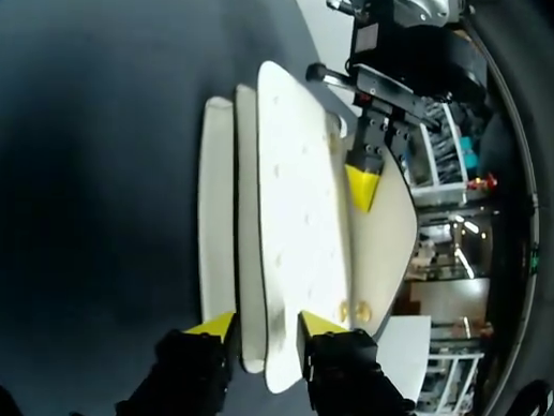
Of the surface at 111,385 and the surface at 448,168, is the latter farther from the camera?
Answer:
yep
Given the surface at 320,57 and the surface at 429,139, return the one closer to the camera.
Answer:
surface at 320,57
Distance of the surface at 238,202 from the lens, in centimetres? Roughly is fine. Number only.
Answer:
16
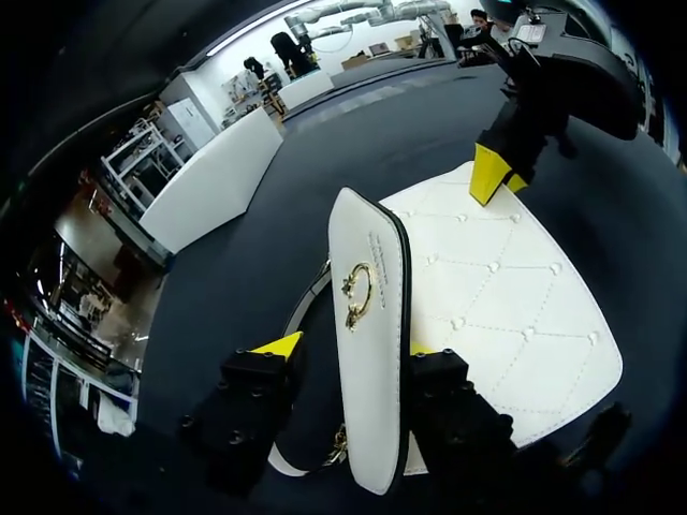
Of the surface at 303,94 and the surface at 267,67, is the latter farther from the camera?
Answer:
yep
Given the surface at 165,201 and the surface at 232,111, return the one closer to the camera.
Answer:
surface at 165,201
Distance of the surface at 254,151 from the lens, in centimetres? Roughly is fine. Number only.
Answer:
49
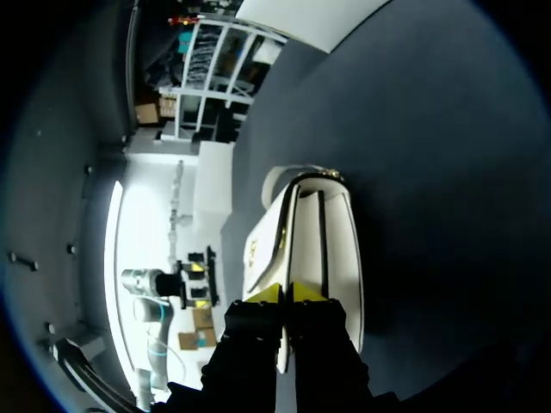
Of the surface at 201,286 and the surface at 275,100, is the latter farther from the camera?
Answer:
nope
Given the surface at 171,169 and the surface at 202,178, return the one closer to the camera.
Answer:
surface at 202,178
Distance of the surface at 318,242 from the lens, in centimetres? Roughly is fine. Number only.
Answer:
12
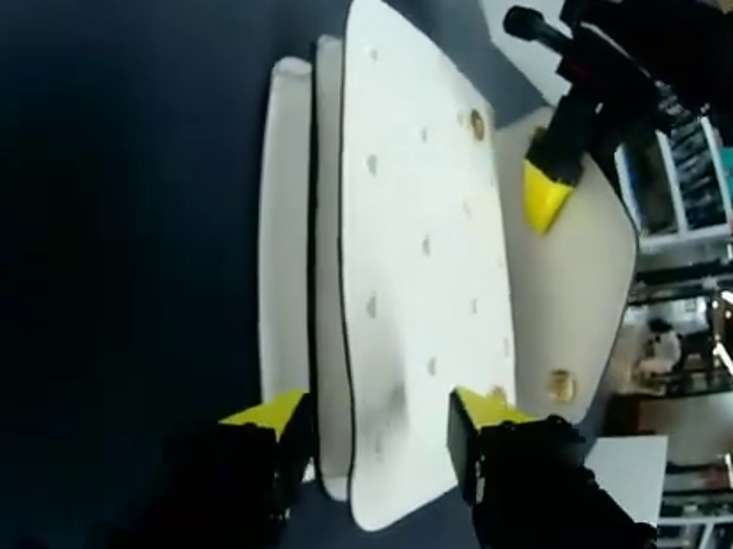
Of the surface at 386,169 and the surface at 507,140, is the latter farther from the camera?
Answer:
yep
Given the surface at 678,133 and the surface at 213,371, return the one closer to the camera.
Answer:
surface at 213,371
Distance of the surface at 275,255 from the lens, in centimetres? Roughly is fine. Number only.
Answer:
15
